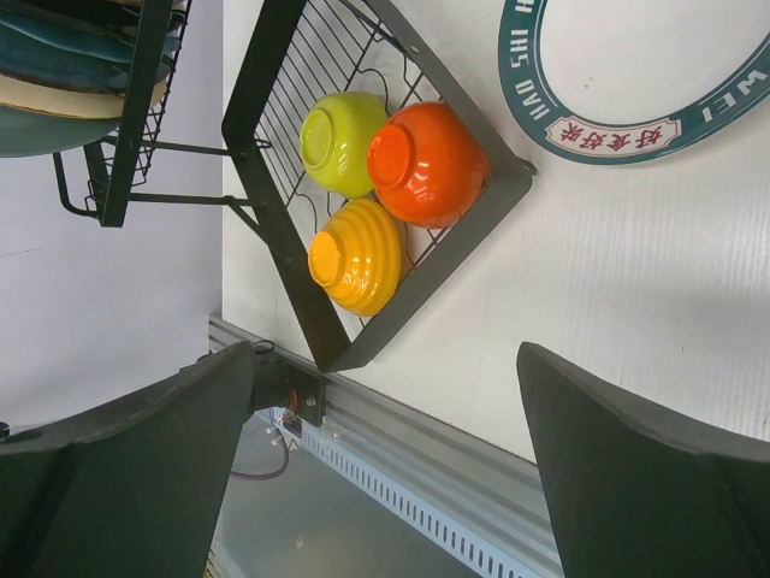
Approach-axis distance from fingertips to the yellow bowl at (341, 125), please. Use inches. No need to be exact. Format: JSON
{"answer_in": 13}

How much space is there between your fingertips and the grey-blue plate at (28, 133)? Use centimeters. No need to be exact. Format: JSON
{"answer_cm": 37}

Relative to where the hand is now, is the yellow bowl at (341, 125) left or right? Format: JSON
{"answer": "left"}

